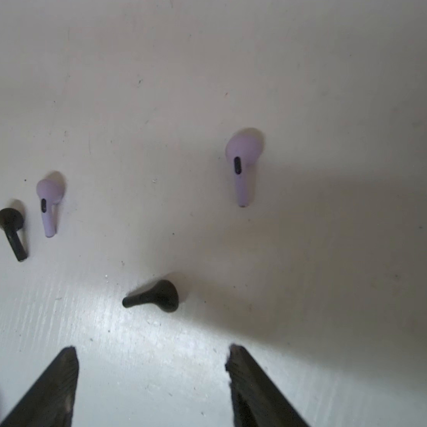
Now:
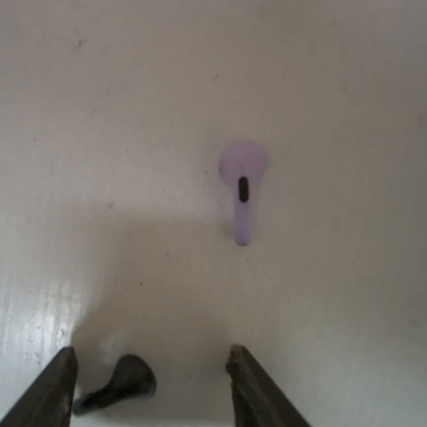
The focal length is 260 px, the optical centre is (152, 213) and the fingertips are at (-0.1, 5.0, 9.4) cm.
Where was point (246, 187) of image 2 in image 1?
[239, 164]
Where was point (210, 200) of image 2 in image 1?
[221, 176]
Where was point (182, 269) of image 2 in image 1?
[201, 225]
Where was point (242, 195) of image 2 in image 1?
[236, 169]
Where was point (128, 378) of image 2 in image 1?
[163, 291]
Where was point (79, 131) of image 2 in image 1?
[137, 135]
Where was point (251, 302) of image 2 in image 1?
[251, 251]
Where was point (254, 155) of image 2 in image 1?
[248, 141]
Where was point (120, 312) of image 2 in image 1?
[159, 252]
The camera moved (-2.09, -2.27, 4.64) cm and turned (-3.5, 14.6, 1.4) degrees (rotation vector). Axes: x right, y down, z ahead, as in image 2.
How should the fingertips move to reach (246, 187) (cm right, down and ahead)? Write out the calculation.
Match in image 1: (239, 164)
Lens distortion: small
With the camera's turn undone = (239, 164) rotated by (3.5, -14.6, -1.4) degrees = (169, 149)
Shift in x = 169 − 246 = -77 px
Pixels from centre = 169 − 152 = 17 px
Depth = (focal length × move right − pixels from centre × move ahead) ÷ shift = (260 × (-2.09) − 17 × 4.64) ÷ (-77) = (-543.4 − 78.88) ÷ (-77) = -622.28 ÷ (-77) = 8.1 cm
Right of the camera = (x − centre x) × depth ÷ focal length = (246 − 152) × 8.1 ÷ 260 = 2.9 cm
Down from the camera = (y − centre y) × depth ÷ focal length = (187 − 213) × 8.1 ÷ 260 = -0.8 cm
From the fingertips = (right, down, depth) − fingertips = (2.9, -0.8, 8.1) − (-0.1, 5.0, 9.4) = (3.0, -5.8, -1.3) cm
If I closed now, would that point be between the fingertips? no
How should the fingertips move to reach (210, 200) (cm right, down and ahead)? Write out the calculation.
Match in image 1: (221, 176)
Lens distortion: small
With the camera's turn undone = (221, 176) rotated by (3.5, -14.6, -1.4) degrees = (152, 160)
Shift in x = 152 − 210 = -58 px
Pixels from centre = 152 − 152 = 0 px
Depth = (focal length × move right − pixels from centre × move ahead) ÷ shift = (260 × (-2.09) − 0 × 4.64) ÷ (-58) = (-543.4 − 0) ÷ (-58) = -543.4 ÷ (-58) = 9.4 cm
Right of the camera = (x − centre x) × depth ÷ focal length = (210 − 152) × 9.4 ÷ 260 = 2.1 cm
Down from the camera = (y − centre y) × depth ÷ focal length = (200 − 213) × 9.4 ÷ 260 = -0.5 cm
From the fingertips = (right, down, depth) − fingertips = (2.1, -0.5, 9.4) − (-0.1, 5.0, 9.4) = (2.2, -5.5, 0.0) cm
If I closed now, would that point be between the fingertips? no
